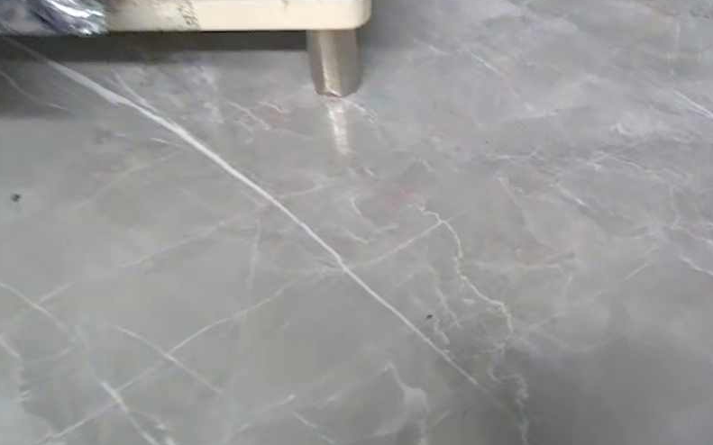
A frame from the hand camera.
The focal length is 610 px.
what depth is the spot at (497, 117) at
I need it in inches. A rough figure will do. around 12 inches
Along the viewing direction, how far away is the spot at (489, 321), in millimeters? around 252 millimeters
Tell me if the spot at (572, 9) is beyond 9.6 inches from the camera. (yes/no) yes
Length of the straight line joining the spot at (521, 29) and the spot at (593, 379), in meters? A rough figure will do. around 0.20 meters
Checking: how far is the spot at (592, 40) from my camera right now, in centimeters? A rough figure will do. around 34 centimeters
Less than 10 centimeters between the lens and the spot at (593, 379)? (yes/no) no
